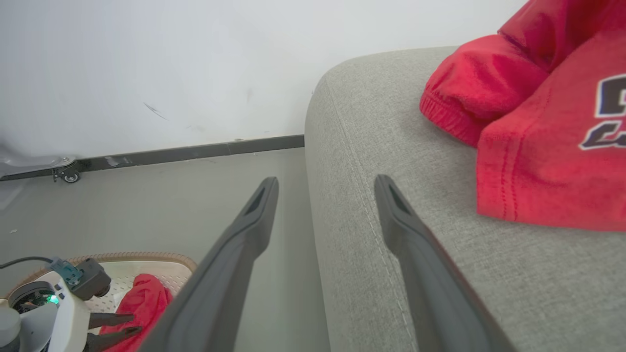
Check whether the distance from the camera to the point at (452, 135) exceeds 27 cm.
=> no
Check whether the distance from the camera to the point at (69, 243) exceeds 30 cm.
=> yes
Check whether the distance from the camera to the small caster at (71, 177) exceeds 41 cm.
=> yes
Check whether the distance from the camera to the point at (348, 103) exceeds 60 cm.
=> no
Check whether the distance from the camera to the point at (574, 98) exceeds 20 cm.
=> no
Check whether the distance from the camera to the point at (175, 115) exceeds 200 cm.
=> no
